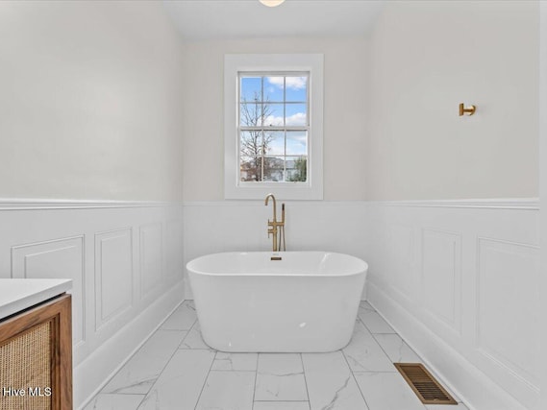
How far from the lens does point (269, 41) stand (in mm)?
3070

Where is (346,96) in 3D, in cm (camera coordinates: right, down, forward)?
(69, -103, 310)

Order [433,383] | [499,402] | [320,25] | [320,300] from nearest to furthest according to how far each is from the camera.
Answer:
[499,402] → [433,383] → [320,300] → [320,25]

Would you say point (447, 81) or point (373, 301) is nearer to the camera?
point (447, 81)

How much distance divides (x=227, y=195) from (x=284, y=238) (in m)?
0.68

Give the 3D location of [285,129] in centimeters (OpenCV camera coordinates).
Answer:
(12, -75, 321)

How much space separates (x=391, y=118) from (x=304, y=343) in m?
1.77

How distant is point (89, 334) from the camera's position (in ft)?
5.23

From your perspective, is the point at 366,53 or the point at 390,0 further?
the point at 366,53

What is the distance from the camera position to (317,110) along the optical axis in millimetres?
3095

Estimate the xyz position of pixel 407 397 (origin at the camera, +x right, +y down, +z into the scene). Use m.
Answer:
(0.64, 0.92, 1.55)

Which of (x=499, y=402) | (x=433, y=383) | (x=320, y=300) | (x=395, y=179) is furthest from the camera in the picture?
(x=395, y=179)

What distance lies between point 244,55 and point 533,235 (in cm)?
272

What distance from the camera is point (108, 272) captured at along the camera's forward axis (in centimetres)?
178

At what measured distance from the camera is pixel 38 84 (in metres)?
1.27

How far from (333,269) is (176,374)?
147 centimetres

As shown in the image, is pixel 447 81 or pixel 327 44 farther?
pixel 327 44

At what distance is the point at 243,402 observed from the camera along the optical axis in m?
1.51

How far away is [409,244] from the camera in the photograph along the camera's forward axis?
2.21m

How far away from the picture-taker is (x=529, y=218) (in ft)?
3.89

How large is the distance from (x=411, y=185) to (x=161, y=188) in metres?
1.86

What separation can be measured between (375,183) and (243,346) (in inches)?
69.5

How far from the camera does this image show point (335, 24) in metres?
2.89
